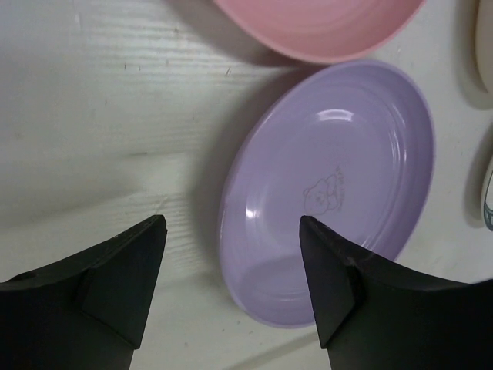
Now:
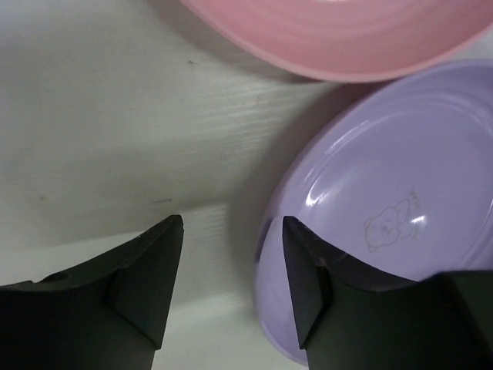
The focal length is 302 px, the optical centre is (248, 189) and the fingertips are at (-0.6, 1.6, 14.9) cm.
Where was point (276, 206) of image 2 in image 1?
[234, 175]
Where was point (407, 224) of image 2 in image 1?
[334, 197]
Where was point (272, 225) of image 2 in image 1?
[230, 197]
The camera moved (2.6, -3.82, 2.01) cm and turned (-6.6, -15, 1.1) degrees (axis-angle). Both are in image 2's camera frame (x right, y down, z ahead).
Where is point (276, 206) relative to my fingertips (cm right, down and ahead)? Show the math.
Match in image 1: (234, 175)
Lens distortion: small
With the camera's turn undone = (234, 175) rotated by (6.6, 15, -1.1) degrees = (314, 138)
Parallax in y = 138 - 206 = -68 px
Pixels from centre = 138 - 189 = -51 px
Depth = (focal length * move down - pixels from centre * move ahead) / parallax = (302 * (-3.82) - (-51) * 2.01) / (-68) = (-1153.64 - (-102.51)) / (-68) = -1051.13 / (-68) = 15.5 cm
Right of the camera = (x - centre x) * depth / focal length = (276 - 248) * 15.5 / 302 = 1.4 cm
Down from the camera = (y - centre y) * depth / focal length = (206 - 189) * 15.5 / 302 = 0.9 cm
Offset = (right, down, depth) - fingertips = (1.4, 0.9, 15.5) - (-0.6, 1.6, 14.9) = (2.0, -0.7, 0.6) cm
If I closed now, would that point be between the fingertips? maybe
